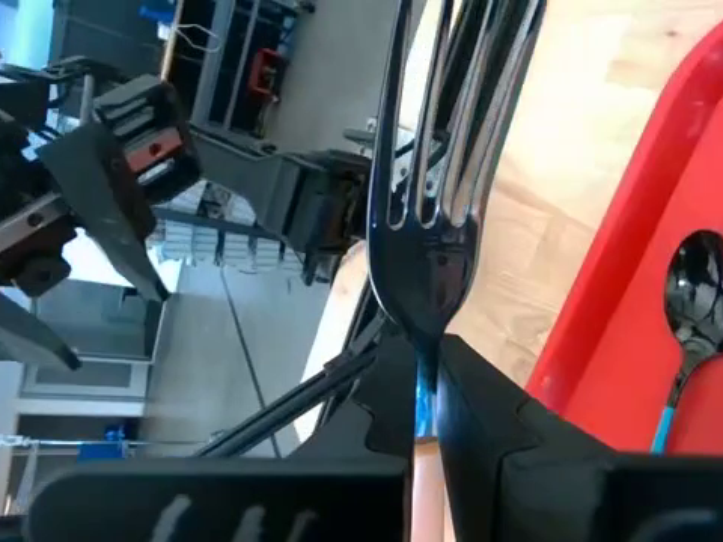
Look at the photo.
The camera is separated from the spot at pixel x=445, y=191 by 4.1 inches.
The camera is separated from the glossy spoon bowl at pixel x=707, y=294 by 9.3 inches.
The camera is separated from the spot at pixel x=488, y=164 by 4.1 inches.
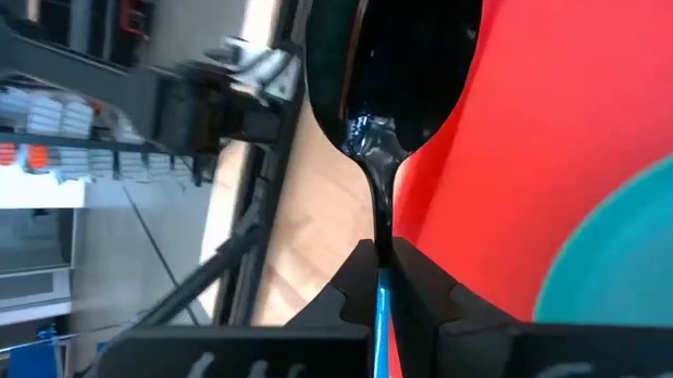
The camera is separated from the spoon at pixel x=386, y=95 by 3.7 inches.
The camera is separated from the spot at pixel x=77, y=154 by 79.0 inches.
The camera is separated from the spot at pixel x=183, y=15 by 114.2 inches.
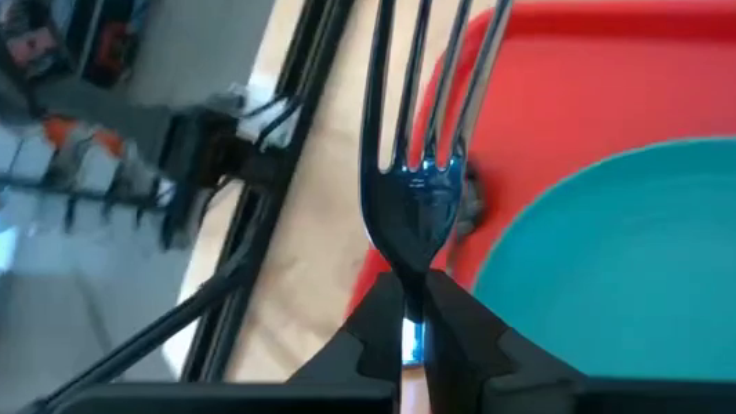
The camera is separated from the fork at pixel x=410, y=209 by 4.3 inches.
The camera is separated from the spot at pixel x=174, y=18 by 128.5 inches.
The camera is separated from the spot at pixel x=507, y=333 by 2.9 inches.
